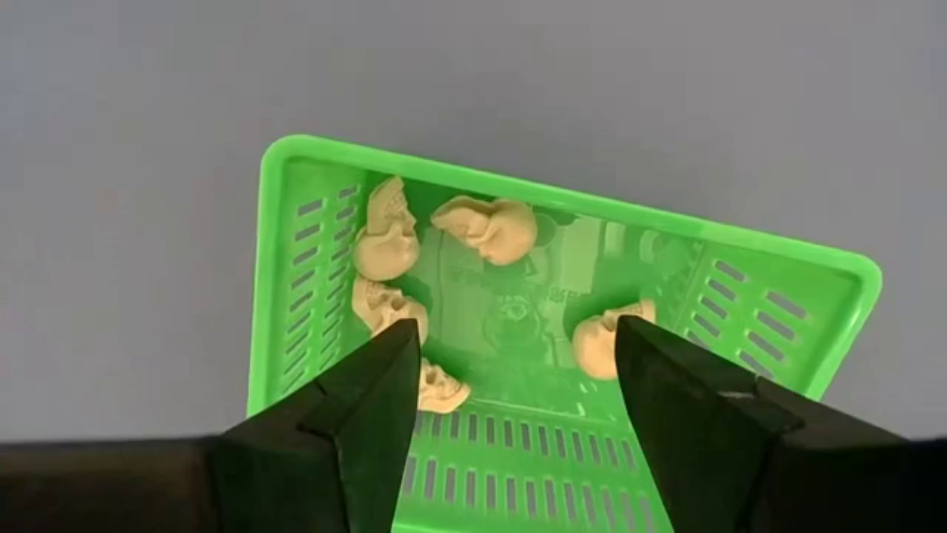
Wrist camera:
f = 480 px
How far away from the fingertips is the green basket at (304, 222), in cm? Tell me briefly. -> approx 6.4 cm
